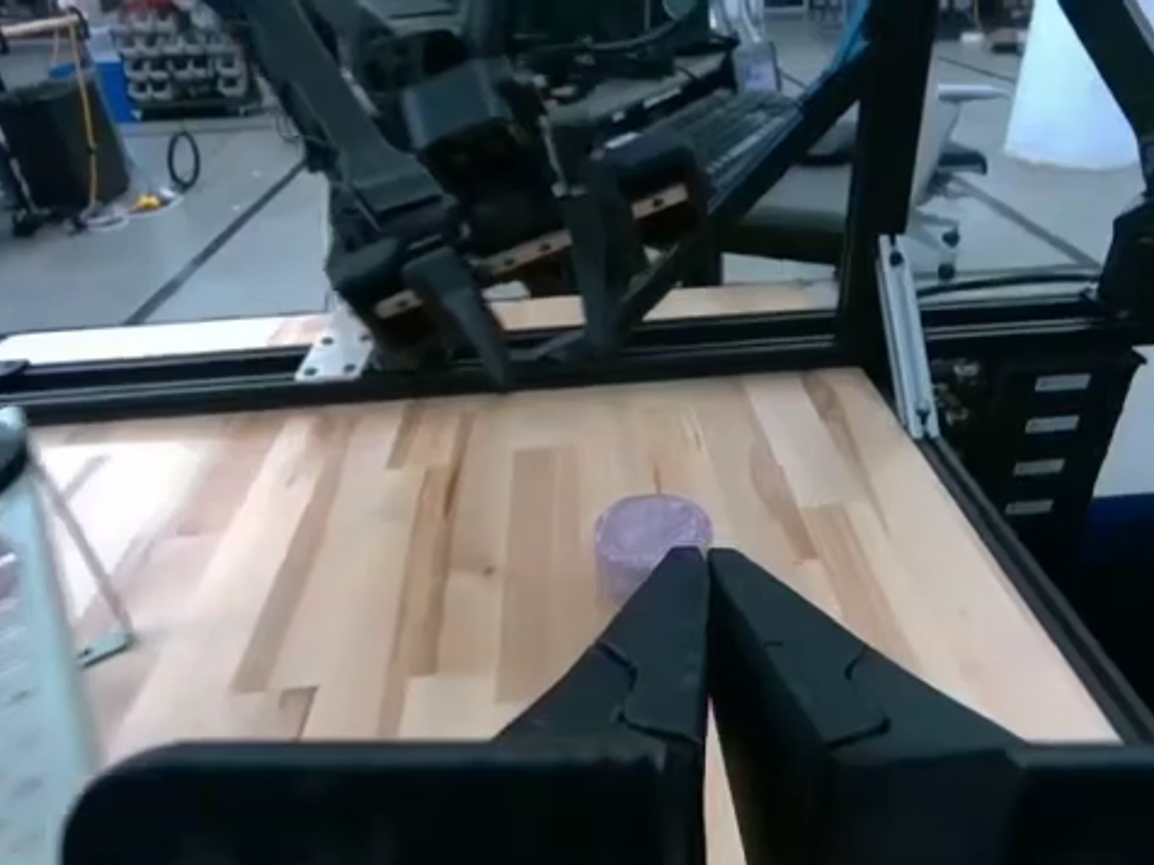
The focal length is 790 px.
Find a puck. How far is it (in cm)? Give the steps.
Position in the image: (653, 526)
Edge pixels: (597, 566), (696, 501)
Apparent span = √((696 - 597)² + (566 - 501)²) = 118 px
Real span ≈ 6.5 cm
Distance = focal length × real span / apparent span = 790 × 6.5 / 118 = 43.5 cm
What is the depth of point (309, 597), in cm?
42.9
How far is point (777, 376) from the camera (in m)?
0.617
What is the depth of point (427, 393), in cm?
61.1
